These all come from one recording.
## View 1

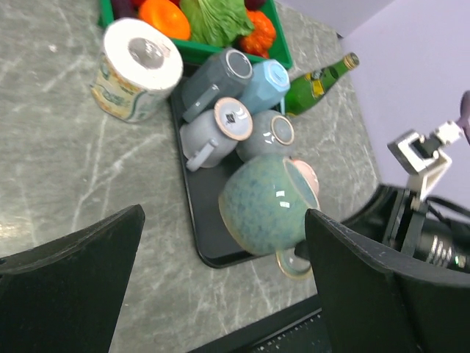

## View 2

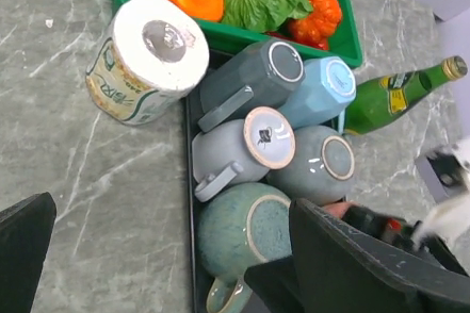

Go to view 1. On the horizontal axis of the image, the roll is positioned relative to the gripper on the left.
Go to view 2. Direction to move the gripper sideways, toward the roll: left.
